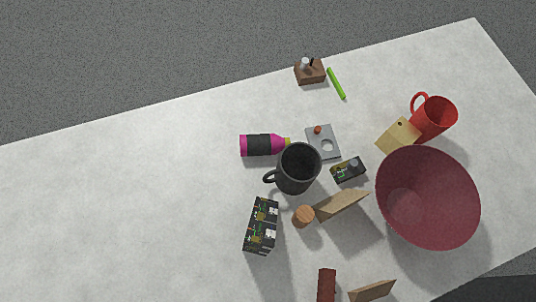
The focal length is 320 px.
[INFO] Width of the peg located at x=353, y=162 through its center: 0.021 m
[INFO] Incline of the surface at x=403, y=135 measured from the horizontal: 0 degrees
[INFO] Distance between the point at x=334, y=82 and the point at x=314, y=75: 0.066 m
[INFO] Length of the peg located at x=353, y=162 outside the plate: 0.026 m
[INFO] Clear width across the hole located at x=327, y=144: 0.035 m
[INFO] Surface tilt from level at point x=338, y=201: 67 degrees
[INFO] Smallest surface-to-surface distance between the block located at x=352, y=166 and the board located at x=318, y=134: 0.018 m
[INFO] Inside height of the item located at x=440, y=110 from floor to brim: 0.112 m
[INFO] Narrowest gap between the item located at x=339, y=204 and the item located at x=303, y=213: 0.018 m
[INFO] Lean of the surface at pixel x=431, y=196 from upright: 39 degrees
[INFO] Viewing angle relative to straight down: 24 degrees
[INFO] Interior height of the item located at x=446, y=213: 0.101 m
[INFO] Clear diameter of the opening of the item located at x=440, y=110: 0.084 m
